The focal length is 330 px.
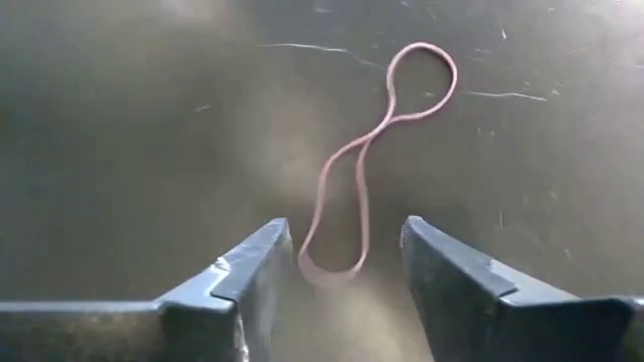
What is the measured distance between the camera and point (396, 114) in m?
0.183

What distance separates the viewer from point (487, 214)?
17.1 cm

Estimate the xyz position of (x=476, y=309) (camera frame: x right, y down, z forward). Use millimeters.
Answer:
(32, 26, 66)

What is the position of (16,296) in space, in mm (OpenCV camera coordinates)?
(-203, 77, 216)

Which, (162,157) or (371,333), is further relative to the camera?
(162,157)

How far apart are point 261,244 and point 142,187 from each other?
15.9cm

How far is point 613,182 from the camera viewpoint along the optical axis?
0.162 metres

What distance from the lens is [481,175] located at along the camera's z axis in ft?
0.567

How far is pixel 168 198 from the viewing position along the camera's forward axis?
0.666 ft

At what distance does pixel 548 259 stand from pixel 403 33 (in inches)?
5.66

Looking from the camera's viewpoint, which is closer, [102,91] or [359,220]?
[359,220]

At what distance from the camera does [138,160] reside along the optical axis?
0.686 feet

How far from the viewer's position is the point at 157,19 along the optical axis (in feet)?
0.709

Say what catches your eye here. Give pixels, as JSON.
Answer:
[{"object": "twisted dark rubber band", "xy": [378, 130]}]

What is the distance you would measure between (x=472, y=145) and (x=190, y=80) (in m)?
0.173

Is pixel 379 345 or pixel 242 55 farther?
pixel 242 55

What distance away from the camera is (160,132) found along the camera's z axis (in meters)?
0.208

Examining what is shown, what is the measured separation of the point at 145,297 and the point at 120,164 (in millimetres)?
86
